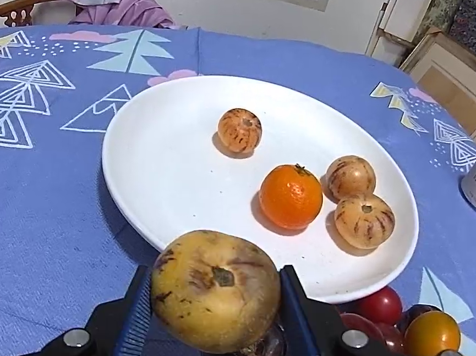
> Tell me the distance from the viewpoint to the white plate. (in mm) No need to be exact. Use a full sentence.
Seen from the camera, the white plate lies at a depth of 252 millimeters.
> What would you say the width of the yellow-brown melon is in mm? No need to be exact. Use a full sentence.
Measured across, the yellow-brown melon comes to 44 millimeters.
> How far do you reckon the white plate @ (x=164, y=181) is from the yellow-brown melon @ (x=216, y=290) in mm? No need to be exact. Use a full sentence.
The estimated distance from the yellow-brown melon to the white plate is 160 millimeters.
> Checking: how far is the yellow-brown melon from my camera right now in mm? No need to be exact. Use a full sentence.
The yellow-brown melon sits 101 millimeters from the camera.
